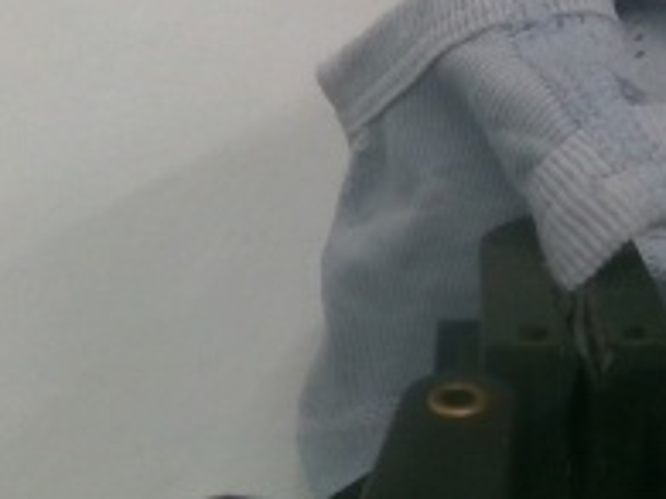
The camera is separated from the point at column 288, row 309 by 20.8 centimetres.
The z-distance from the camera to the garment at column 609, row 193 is 9.2 centimetres.
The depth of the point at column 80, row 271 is 21.2 centimetres.
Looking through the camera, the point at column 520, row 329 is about 8.1 centimetres away.
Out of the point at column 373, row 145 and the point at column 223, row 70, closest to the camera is the point at column 373, row 145.
